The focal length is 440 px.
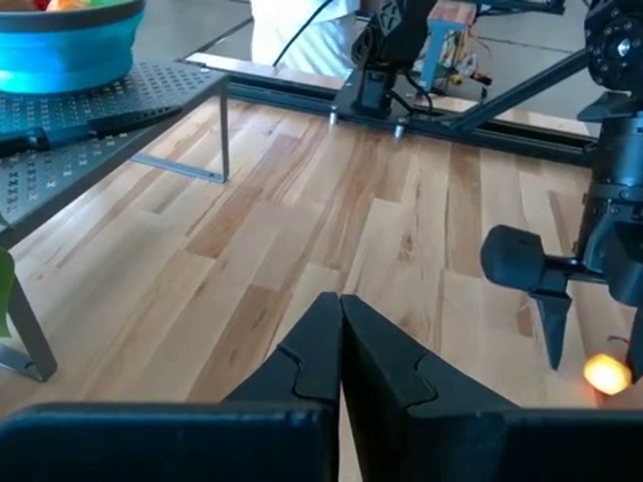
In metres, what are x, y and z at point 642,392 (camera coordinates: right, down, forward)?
(0.264, 0.125, 0.369)

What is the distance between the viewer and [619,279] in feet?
0.953

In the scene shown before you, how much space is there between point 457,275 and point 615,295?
0.172 metres

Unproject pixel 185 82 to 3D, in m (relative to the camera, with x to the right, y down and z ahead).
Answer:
(-0.139, -0.163, 0.436)

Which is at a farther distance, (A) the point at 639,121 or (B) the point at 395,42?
(B) the point at 395,42

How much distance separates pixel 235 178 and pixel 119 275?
8.02 inches

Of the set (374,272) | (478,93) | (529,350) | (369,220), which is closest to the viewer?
(529,350)

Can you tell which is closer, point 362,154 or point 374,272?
point 374,272

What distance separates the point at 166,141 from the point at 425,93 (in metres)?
0.429

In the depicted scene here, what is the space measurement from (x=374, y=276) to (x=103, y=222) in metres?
0.299

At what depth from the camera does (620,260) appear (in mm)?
291

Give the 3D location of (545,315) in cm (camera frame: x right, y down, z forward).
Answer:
(18.0, 6.0, 35.8)

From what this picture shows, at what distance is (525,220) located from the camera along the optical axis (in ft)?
1.793

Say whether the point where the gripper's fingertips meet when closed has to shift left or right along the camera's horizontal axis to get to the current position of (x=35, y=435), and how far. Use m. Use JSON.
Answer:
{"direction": "left", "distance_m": 0.027}

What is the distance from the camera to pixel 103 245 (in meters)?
0.435

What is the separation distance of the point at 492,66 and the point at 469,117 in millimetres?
3278

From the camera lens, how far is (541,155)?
67.3 centimetres

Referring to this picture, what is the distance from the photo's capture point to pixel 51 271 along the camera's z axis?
1.313 ft

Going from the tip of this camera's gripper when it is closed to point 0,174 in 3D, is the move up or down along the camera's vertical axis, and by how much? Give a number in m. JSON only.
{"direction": "up", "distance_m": 0.066}

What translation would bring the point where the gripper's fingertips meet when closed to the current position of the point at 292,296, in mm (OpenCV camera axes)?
(-31, 33, 300)

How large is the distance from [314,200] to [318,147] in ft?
0.443

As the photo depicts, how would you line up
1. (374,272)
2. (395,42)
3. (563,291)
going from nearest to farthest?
1. (563,291)
2. (374,272)
3. (395,42)

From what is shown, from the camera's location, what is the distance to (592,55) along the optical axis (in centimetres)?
32.0

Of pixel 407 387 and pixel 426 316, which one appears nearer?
pixel 407 387

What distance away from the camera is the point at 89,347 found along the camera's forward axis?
0.342 meters

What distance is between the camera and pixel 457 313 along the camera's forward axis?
41.6 centimetres

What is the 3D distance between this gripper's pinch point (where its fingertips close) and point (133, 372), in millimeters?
281
